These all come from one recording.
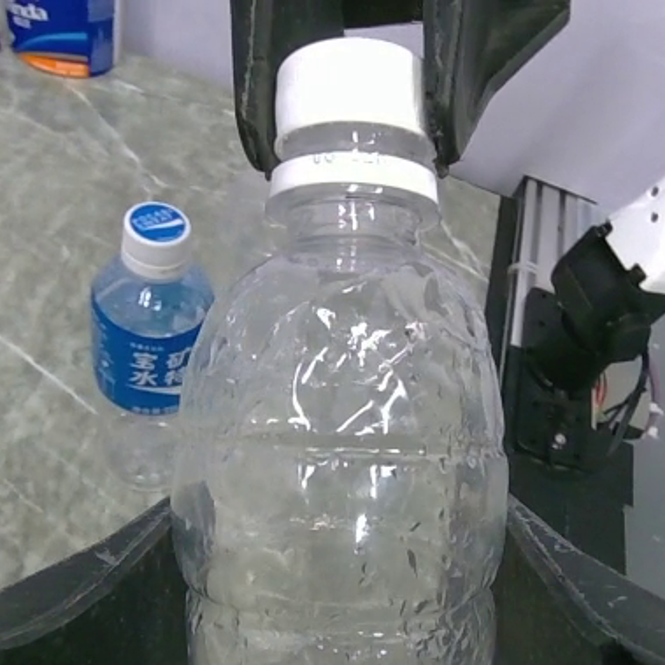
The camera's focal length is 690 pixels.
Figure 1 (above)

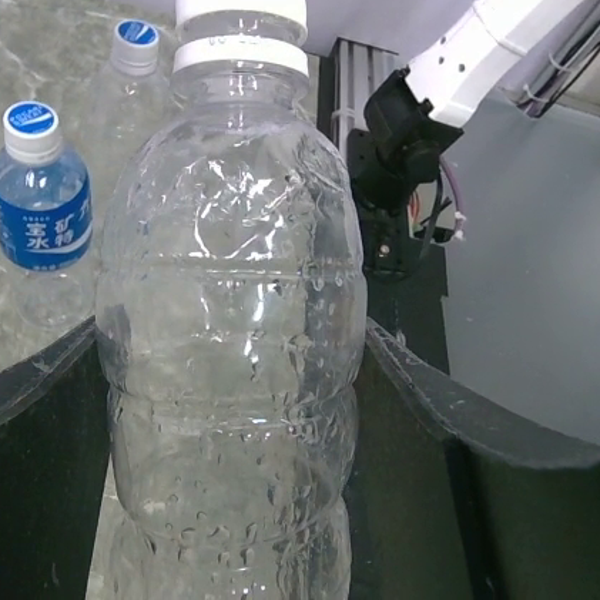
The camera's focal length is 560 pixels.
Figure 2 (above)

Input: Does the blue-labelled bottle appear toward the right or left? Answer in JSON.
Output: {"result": "left"}
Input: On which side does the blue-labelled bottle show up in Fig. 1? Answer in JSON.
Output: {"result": "left"}
